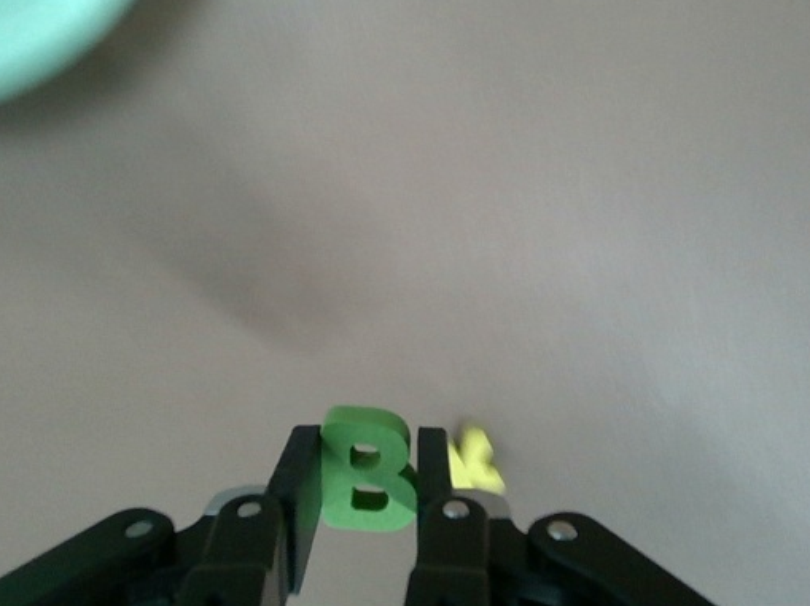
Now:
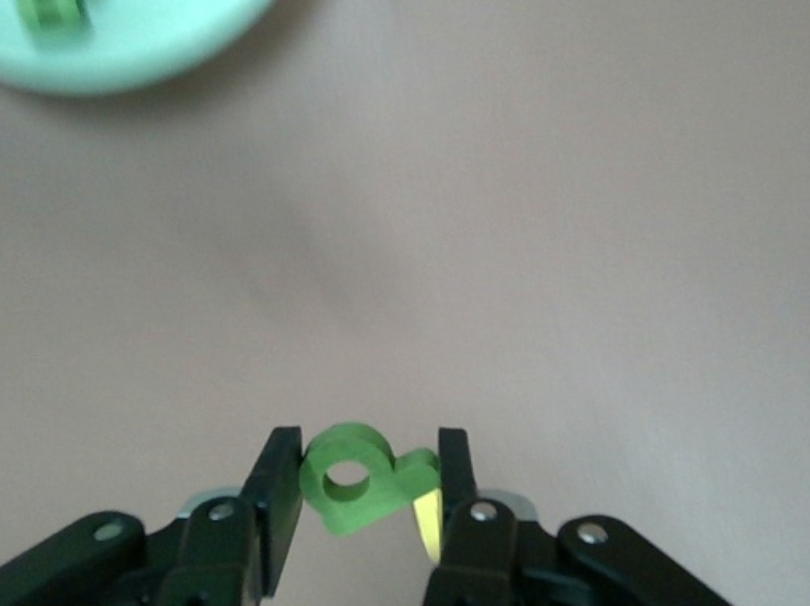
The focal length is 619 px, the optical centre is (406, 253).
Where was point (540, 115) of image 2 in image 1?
[507, 15]
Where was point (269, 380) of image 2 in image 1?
[257, 370]
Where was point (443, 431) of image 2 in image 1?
on the gripper
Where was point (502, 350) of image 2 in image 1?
[504, 292]
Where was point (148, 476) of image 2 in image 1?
[151, 489]
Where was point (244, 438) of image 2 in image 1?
[243, 433]
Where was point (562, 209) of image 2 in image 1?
[549, 122]
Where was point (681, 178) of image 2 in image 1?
[681, 62]
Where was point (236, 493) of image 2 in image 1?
on the gripper
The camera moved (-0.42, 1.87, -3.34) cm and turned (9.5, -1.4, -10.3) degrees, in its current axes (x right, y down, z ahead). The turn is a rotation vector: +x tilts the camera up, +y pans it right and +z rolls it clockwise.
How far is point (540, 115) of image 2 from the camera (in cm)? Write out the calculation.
In image 1: (507, 15)
Lens distortion: small
With the camera's turn undone = (507, 15) rotated by (-9.5, 1.4, 10.3) degrees = (548, 147)
Parallax in y = 147 − 115 = 32 px
Pixels from centre = 147 − 253 = -106 px
Depth = (focal length × move down − pixels from centre × move ahead) ÷ parallax = (619 × 1.87 − (-106) × (-3.34)) ÷ 32 = (1157.53 − 354.04) ÷ 32 = 803.49 ÷ 32 = 25.1 cm
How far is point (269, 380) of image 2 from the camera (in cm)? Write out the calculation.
In image 1: (257, 370)
Lens distortion: small
With the camera's turn undone = (257, 370) rotated by (-9.5, 1.4, 10.3) degrees = (238, 450)
Parallax in y = 450 − 380 = 70 px
Pixels from centre = 450 − 253 = 197 px
Depth = (focal length × move down − pixels from centre × move ahead) ÷ parallax = (619 × 1.87 − 197 × (-3.34)) ÷ 70 = (1157.53 − (-657.98)) ÷ 70 = 1815.51 ÷ 70 = 25.9 cm
